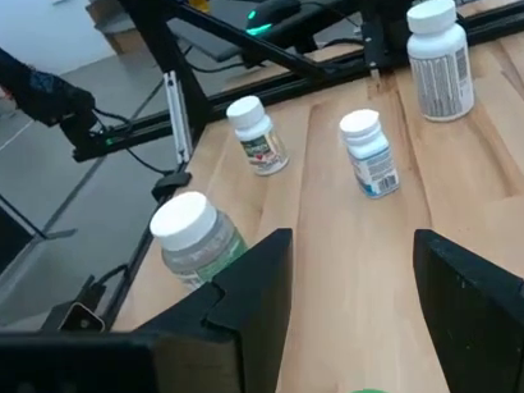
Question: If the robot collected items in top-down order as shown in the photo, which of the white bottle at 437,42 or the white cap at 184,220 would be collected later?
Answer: the white cap

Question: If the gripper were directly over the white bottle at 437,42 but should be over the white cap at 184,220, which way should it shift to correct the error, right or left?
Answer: left

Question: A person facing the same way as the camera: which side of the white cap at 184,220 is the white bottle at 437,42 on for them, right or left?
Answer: right

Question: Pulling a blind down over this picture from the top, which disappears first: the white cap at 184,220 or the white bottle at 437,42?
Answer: the white bottle

